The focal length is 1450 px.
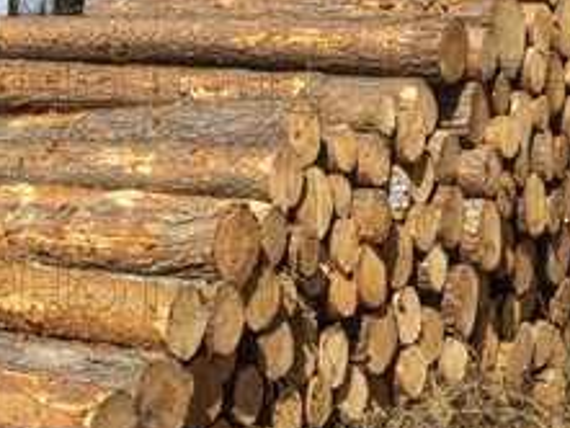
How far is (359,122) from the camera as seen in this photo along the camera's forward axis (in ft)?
21.0

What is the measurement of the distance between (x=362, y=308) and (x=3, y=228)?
1590 millimetres

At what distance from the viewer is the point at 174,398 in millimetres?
5221

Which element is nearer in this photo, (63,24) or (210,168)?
(210,168)

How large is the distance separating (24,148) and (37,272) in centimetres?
114

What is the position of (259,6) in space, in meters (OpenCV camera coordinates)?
(-0.14, -1.12, 7.79)

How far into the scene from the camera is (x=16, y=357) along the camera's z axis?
5.37 m

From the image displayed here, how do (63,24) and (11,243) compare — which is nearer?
(11,243)

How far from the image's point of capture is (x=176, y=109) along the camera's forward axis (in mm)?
6414

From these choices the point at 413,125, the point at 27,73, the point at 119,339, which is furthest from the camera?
the point at 27,73

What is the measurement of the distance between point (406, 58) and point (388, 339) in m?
1.31

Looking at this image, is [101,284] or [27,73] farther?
[27,73]

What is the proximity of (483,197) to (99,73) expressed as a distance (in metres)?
2.09

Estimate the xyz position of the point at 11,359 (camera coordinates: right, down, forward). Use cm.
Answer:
(-101, 54, 536)

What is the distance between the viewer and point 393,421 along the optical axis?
6.39m

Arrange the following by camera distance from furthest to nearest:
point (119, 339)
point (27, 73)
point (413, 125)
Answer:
point (27, 73) → point (413, 125) → point (119, 339)

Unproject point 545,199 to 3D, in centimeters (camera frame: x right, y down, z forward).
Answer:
(133, -7, 749)

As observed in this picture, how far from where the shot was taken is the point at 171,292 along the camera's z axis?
524 centimetres

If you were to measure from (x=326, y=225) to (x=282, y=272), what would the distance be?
32 cm

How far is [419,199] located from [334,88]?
64cm

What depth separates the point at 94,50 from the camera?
25.3ft

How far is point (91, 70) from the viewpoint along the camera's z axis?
24.9ft

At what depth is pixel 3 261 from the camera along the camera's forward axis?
5.80 m
